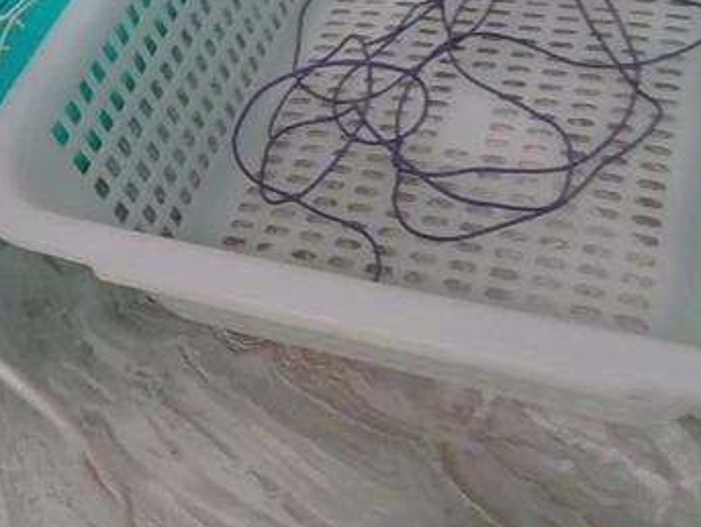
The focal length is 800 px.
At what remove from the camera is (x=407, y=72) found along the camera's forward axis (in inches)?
14.97

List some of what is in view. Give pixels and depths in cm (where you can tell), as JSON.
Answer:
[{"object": "white basket", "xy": [407, 319], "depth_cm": 19.7}, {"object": "purple cable", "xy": [469, 84]}]

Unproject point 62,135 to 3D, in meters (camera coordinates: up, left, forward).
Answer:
(0.045, 0.101, 0.270)

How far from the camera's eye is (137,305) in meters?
0.332

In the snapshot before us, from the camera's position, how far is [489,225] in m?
0.333

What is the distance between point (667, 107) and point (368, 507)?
0.216 meters

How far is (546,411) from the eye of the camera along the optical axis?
29.3cm

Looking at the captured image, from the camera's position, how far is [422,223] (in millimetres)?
336

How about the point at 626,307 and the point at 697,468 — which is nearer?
the point at 697,468

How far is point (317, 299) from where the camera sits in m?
0.202

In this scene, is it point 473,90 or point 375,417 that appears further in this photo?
point 473,90

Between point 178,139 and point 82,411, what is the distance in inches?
4.65

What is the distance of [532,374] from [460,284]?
0.131 meters

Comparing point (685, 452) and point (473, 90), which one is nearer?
point (685, 452)

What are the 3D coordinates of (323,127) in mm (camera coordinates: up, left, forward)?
(63, 13, 372)

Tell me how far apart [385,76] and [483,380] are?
17.4cm

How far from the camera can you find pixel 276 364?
12.27 inches

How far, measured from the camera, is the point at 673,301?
307 millimetres
